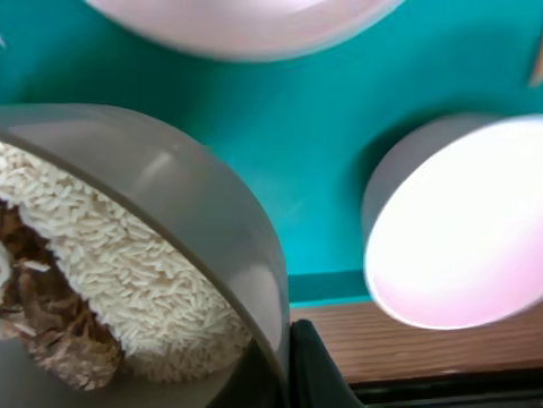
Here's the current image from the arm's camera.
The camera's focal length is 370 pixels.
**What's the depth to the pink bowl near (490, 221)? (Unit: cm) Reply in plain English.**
17.2 cm, roughly.

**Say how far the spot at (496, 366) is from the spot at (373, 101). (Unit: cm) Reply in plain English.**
About 26.6 cm apart.

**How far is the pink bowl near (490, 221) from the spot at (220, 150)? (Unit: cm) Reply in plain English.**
Straight line: 13.8 cm.

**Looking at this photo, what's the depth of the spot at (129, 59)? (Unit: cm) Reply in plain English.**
16.4 cm, roughly.

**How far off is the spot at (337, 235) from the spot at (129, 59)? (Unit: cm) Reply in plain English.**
Somewhere around 14.3 cm.

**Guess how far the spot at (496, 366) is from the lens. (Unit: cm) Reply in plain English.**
Depth: 30.2 cm.

